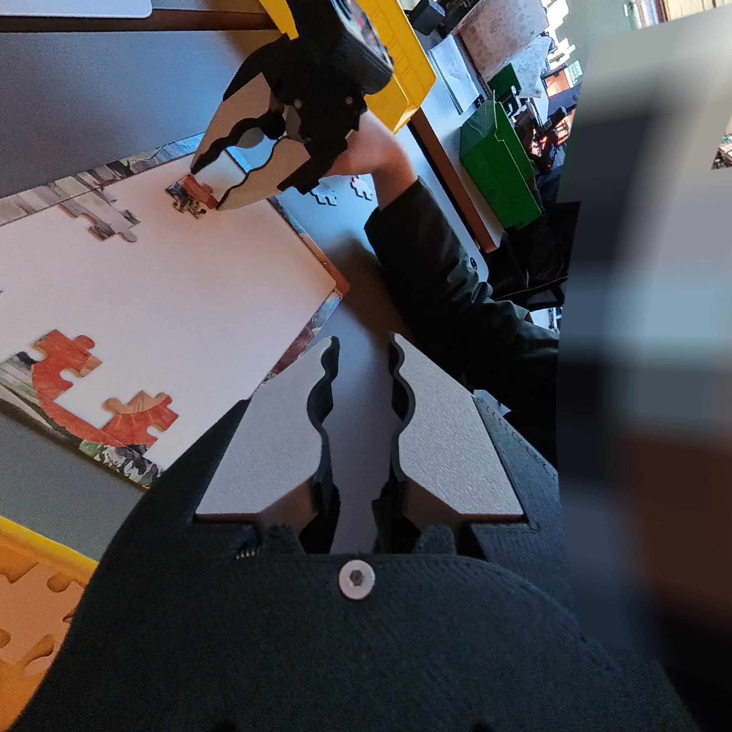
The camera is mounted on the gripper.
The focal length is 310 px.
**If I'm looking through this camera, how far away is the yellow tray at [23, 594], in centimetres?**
It's roughly 16.0 centimetres from the lens.

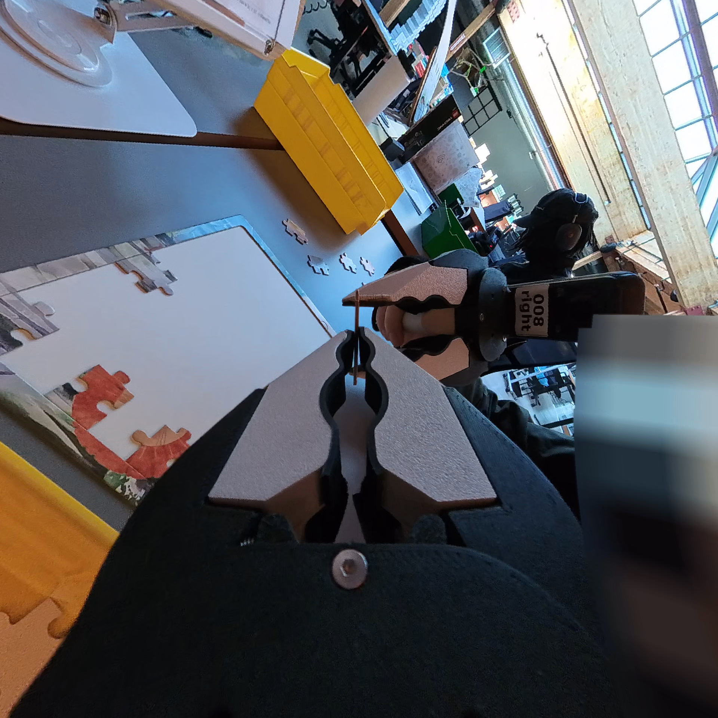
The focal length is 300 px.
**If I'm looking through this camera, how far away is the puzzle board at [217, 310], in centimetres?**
It's roughly 30.2 centimetres from the lens.

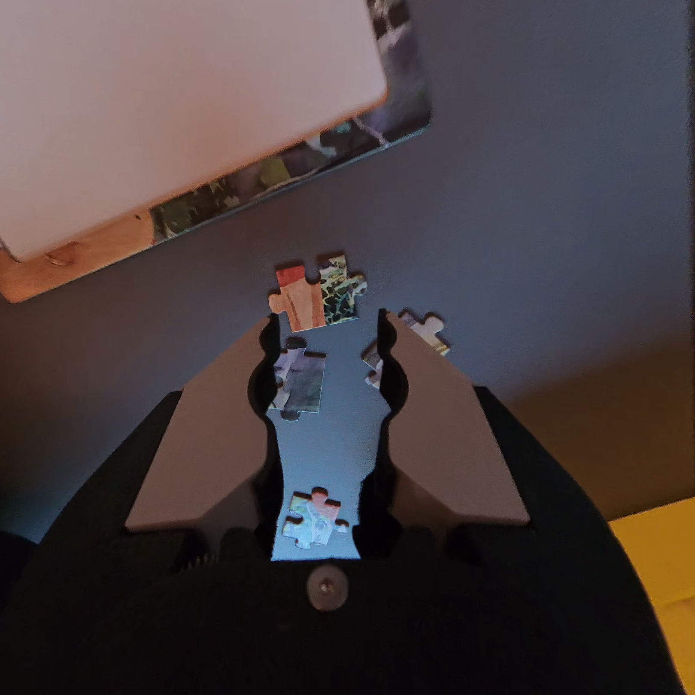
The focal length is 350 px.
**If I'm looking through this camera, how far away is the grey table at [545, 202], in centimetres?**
It's roughly 15.7 centimetres from the lens.

